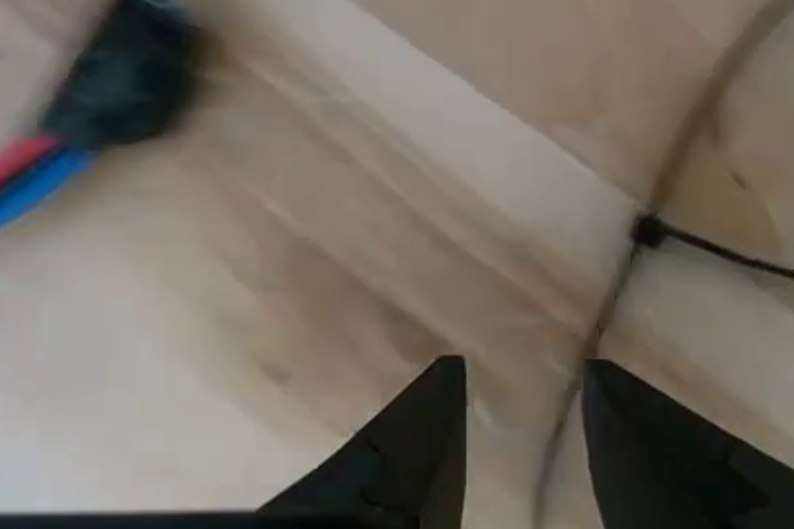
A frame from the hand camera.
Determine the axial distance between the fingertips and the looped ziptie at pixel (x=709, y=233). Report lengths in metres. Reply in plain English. Something like 0.009 m.
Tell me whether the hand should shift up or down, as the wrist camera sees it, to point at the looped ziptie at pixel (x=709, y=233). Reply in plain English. Shift up, then it points at the looped ziptie at pixel (x=709, y=233).
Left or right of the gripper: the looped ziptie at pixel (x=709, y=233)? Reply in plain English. Should be right.
